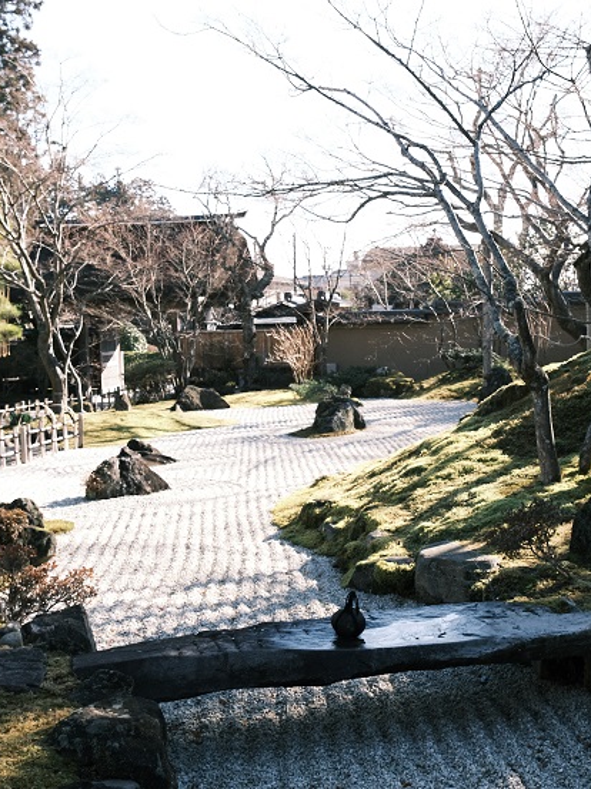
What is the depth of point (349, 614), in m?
5.121
